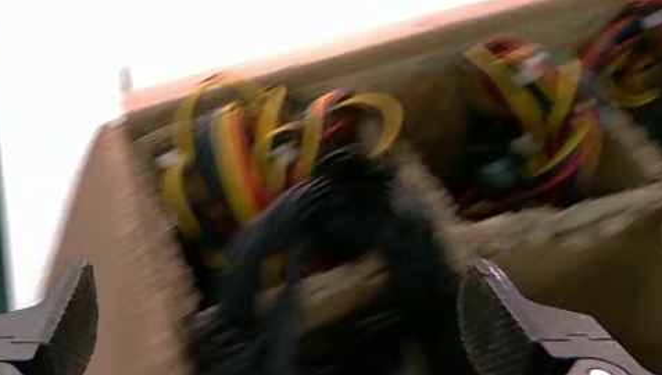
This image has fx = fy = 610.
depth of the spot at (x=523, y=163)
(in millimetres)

256

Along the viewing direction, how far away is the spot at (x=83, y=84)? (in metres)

0.584

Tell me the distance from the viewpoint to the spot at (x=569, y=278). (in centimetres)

25.9

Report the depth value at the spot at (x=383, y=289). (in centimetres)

21.2

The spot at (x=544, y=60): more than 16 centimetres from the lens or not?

Yes

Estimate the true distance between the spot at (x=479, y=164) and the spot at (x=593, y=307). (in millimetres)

78

